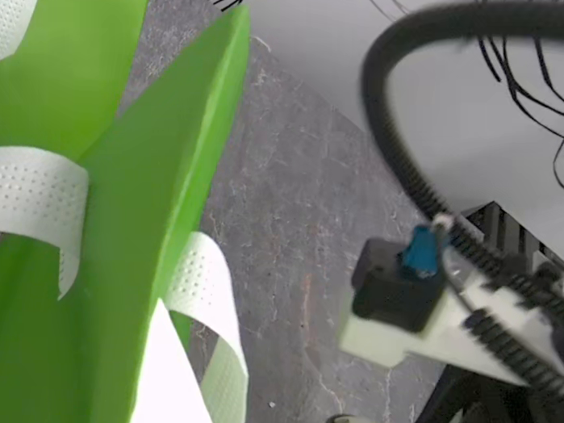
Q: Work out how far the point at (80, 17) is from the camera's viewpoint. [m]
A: It's 0.273 m away.
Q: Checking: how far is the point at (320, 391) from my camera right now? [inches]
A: Maybe 17.0 in.
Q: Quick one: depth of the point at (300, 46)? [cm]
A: That's 70.5 cm.
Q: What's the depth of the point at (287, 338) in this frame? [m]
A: Maybe 0.439 m.
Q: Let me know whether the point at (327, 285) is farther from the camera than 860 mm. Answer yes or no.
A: No
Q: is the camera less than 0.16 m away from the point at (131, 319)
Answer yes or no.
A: Yes
